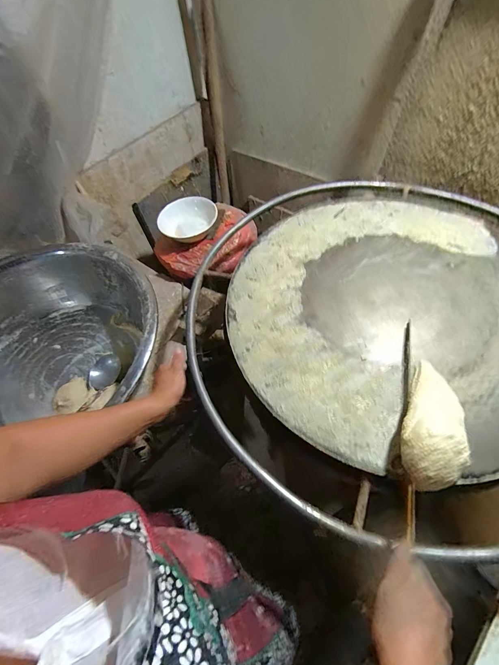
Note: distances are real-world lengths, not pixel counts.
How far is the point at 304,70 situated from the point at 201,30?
1.464 ft

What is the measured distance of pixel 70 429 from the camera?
397 millimetres

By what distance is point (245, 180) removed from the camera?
4.055 feet

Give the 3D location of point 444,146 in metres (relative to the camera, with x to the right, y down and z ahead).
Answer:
(0.516, -0.493, 0.799)

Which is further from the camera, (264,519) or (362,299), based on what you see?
(264,519)

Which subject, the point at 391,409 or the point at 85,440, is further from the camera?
the point at 391,409

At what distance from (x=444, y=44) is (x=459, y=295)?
569mm

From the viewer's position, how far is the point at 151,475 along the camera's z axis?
1.273m

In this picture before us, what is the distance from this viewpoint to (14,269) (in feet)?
2.719

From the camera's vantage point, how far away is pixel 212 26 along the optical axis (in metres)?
0.876

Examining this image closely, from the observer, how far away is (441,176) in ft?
2.773

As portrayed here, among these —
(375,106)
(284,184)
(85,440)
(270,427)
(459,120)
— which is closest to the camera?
(85,440)

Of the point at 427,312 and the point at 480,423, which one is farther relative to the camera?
the point at 427,312

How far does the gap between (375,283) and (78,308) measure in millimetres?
838

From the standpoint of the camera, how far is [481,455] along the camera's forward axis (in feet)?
1.449

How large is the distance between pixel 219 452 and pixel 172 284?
0.748 m

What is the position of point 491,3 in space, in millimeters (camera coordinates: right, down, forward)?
(478, -651, 594)

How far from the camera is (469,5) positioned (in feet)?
1.997

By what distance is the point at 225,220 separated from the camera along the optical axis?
0.977 meters

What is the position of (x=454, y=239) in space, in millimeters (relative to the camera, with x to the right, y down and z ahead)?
(448, -205, 665)

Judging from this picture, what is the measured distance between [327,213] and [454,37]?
1.430 feet

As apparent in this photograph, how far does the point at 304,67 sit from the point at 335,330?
1.162m

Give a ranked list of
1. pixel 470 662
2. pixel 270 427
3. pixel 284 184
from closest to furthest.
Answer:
pixel 470 662, pixel 270 427, pixel 284 184
